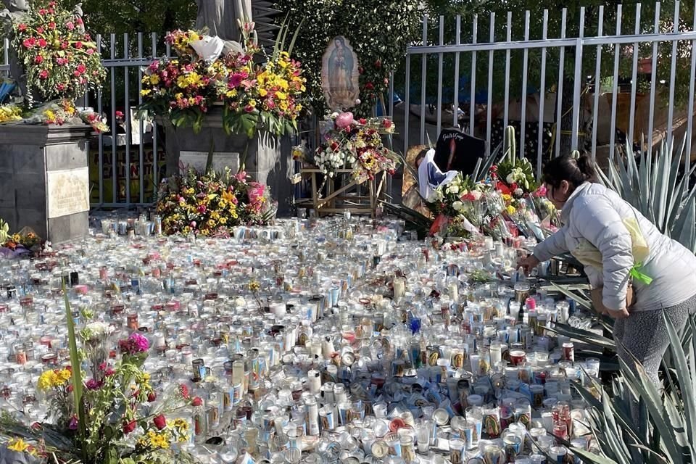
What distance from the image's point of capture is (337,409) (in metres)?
3.41

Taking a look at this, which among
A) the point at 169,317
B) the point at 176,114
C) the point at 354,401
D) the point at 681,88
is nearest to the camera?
the point at 354,401

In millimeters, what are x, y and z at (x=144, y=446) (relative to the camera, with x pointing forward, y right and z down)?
(2604, -686, 725)

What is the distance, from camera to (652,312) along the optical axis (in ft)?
10.3

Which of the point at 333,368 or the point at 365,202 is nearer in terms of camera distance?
the point at 333,368

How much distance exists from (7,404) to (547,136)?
12292 mm

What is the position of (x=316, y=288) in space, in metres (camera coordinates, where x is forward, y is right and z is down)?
(5.41, -0.22, 0.40)

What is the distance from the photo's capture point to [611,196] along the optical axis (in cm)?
317

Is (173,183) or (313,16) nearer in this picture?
(173,183)

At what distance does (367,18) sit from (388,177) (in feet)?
6.43

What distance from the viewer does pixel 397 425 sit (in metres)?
3.23

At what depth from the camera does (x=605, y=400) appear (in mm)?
2531

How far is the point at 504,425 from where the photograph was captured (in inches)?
130

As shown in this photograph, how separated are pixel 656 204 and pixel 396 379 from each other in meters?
1.94

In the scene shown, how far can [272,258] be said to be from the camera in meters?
6.55

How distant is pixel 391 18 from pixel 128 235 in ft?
13.7

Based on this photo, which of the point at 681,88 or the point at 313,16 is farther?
the point at 681,88

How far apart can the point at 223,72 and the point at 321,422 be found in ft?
17.7

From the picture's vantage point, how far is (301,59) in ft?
32.3

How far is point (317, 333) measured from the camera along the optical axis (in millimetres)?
4512

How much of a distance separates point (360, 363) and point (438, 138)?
483 centimetres

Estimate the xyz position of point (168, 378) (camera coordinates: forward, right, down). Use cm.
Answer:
(370, -86, 70)

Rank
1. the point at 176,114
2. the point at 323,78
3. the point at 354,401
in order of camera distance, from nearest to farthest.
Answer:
the point at 354,401 < the point at 176,114 < the point at 323,78
